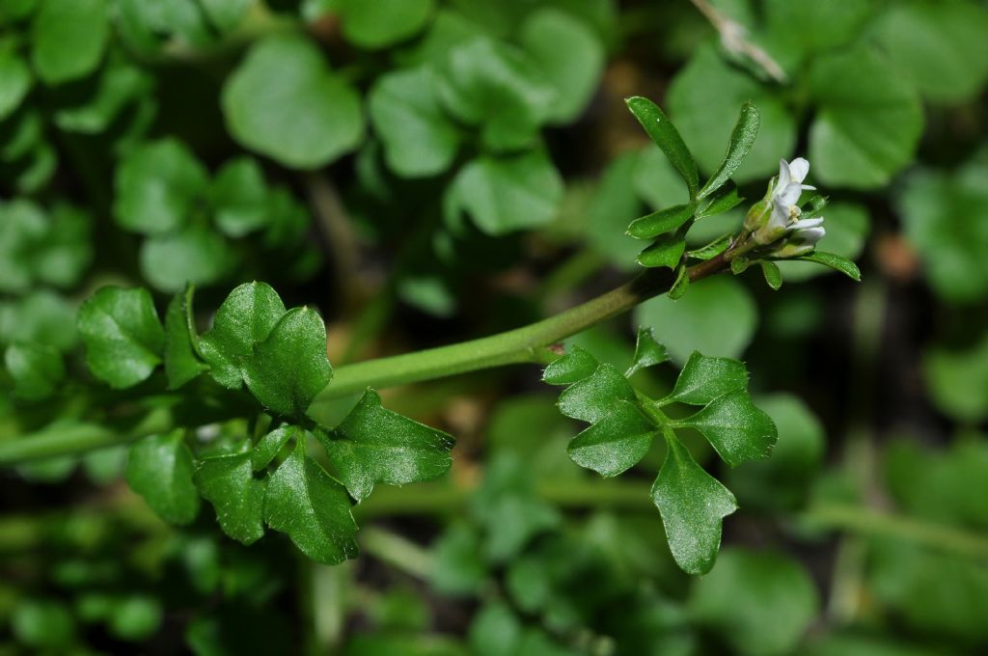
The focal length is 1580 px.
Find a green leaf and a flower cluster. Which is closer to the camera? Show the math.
Green leaf: pixel (862, 120), depth ~ 19.4 cm
Flower cluster: pixel (785, 213), depth ~ 13.5 cm
Compare the depths: 13.5 < 19.4
Closer: flower cluster
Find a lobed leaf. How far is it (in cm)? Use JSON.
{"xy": [691, 508], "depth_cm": 14.1}
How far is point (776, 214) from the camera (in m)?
0.14
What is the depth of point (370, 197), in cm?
22.5
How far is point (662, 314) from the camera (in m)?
0.21
